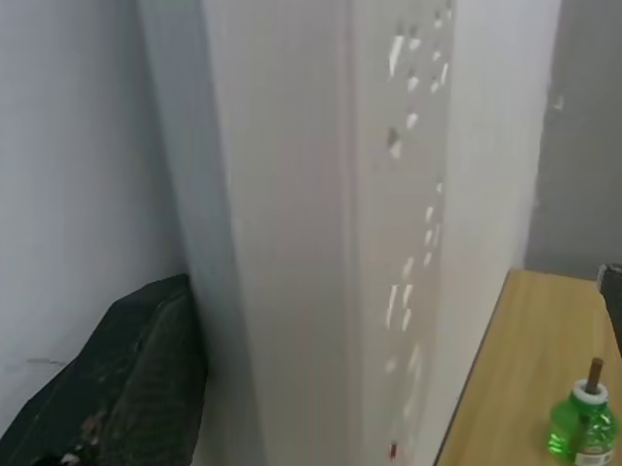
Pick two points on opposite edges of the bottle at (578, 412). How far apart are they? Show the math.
Real span ≈ 3.7 cm
Edge pixels: (552, 410), (614, 415)
Span in the image = √((614 - 552)² + (415 - 410)²) = 62 px
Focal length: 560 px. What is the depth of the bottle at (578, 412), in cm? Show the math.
Distance = focal length · real span / span in the image = 560 · 3.7 / 62 = 33.4 cm
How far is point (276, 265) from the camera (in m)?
0.074
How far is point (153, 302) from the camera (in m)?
0.074
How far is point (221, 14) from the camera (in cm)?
6.1
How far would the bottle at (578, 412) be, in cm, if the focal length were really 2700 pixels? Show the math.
Distance = focal length · real span / span in the image = 2700 · 3.7 / 62 = 161.1 cm
